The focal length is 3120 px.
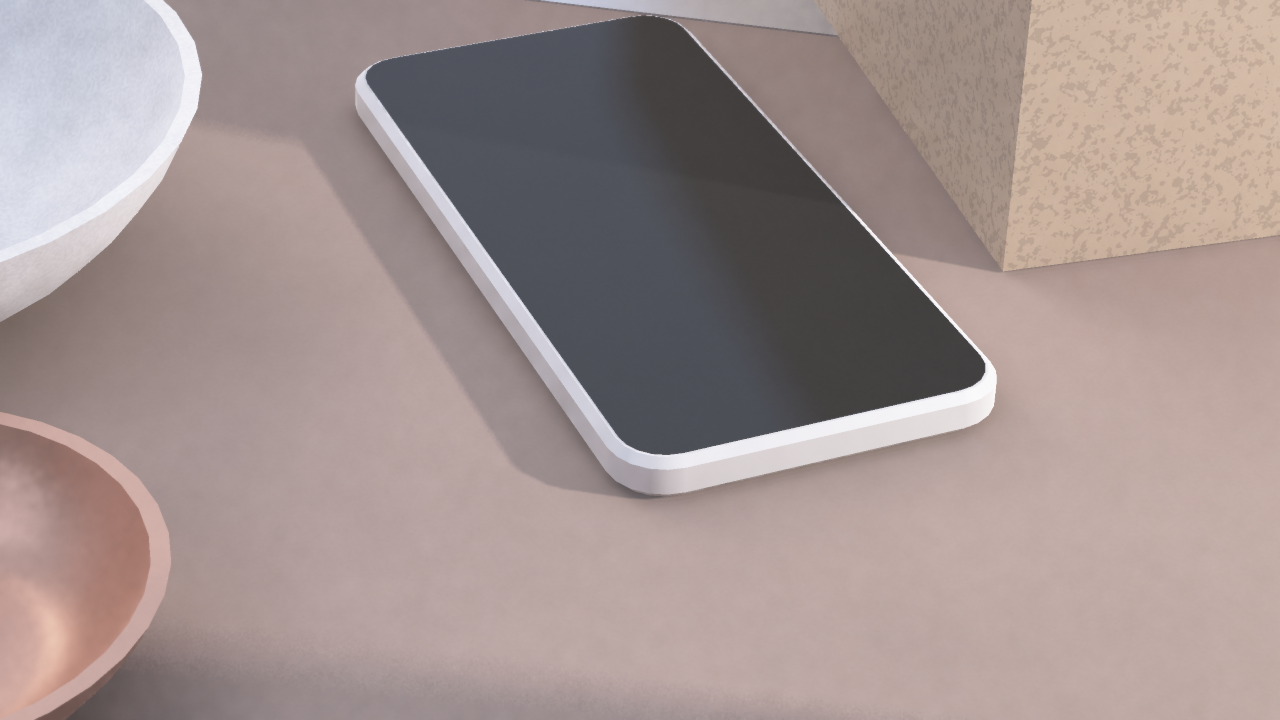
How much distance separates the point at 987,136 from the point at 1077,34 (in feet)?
0.102

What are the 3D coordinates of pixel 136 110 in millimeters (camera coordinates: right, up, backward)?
(-92, 45, -568)

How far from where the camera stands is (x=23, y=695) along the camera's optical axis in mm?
460

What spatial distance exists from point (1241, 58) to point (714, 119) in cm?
10.2

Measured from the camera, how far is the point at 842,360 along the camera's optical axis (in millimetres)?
532

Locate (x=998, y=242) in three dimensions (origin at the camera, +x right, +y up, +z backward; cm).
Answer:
(6.6, 2.2, -57.2)

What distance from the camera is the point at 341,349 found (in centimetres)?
54.6

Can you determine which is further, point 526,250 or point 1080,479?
point 526,250

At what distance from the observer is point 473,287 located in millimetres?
564

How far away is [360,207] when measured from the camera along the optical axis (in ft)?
1.921

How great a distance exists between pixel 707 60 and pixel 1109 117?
0.095 metres

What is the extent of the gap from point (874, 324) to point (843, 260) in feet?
0.070

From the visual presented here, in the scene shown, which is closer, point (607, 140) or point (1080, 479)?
point (1080, 479)

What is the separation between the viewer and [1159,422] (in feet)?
1.750

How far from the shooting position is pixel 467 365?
54.3 centimetres

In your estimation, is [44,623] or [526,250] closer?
[44,623]

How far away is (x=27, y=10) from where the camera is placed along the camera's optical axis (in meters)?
0.594

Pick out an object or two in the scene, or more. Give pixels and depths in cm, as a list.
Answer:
- phone (669, 256): 55.8 cm
